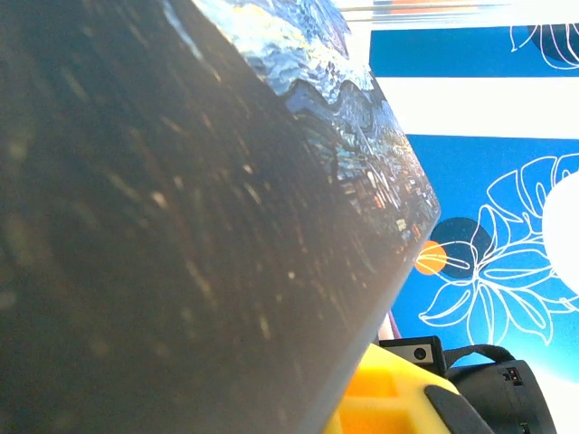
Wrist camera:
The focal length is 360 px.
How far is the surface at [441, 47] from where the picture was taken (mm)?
677 mm
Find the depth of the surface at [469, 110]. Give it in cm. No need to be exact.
66 cm
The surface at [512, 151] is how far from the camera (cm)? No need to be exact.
64 cm
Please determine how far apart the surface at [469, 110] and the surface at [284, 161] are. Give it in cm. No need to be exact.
71 cm
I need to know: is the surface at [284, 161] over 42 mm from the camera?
yes
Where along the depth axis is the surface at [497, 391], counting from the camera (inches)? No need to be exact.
8 in
